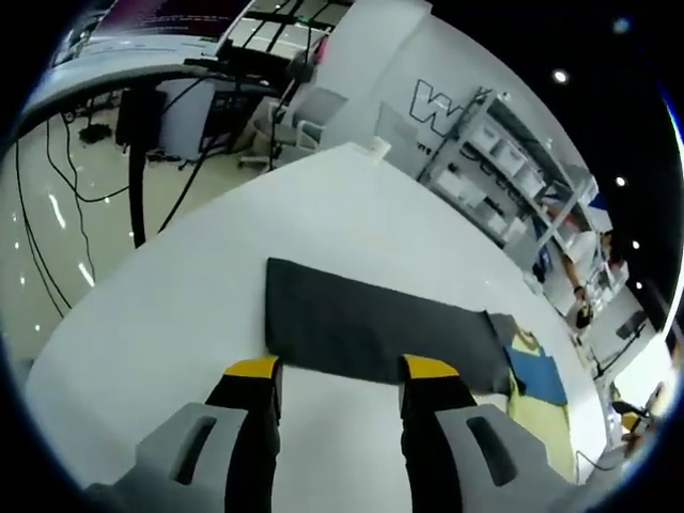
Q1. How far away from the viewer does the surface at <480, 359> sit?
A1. 224 mm

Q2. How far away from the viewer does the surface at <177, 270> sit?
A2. 129 mm

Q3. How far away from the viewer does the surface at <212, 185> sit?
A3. 1375 mm

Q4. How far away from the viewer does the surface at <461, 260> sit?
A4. 453 mm

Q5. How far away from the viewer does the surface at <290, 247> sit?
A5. 211 mm

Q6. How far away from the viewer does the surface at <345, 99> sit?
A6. 1675 mm

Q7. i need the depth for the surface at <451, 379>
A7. 77 mm

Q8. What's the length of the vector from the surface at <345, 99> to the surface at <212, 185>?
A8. 1334 mm

